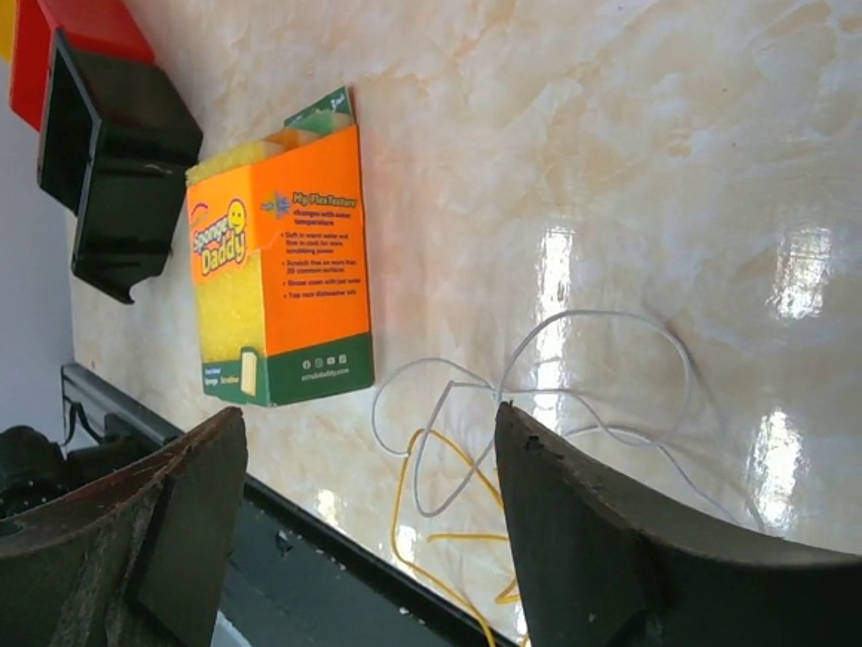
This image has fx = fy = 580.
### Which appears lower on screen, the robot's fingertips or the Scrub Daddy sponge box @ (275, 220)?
The robot's fingertips.

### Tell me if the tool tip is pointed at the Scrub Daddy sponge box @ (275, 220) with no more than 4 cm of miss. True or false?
False.

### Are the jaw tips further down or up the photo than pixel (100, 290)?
Down.

